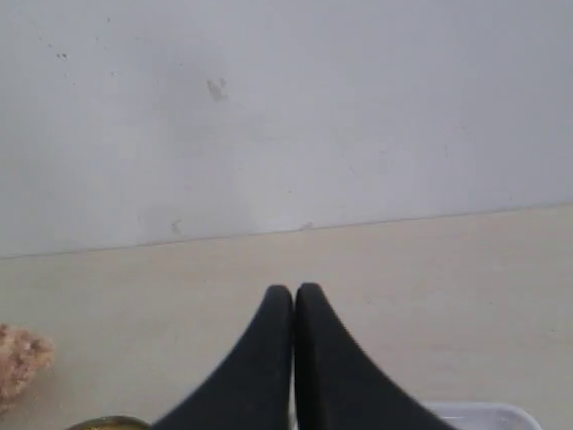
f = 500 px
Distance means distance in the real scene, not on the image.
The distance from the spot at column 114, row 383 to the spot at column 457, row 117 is 50.9cm.
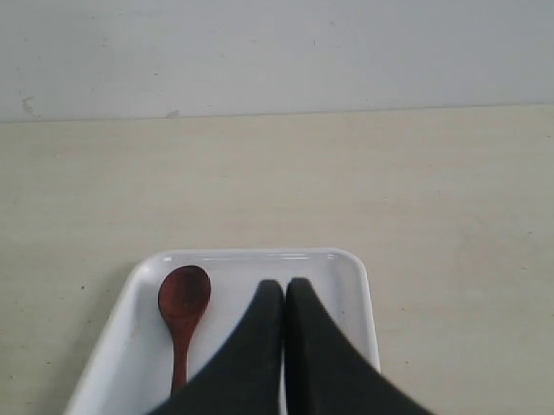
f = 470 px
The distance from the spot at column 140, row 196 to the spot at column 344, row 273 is 25.1cm.
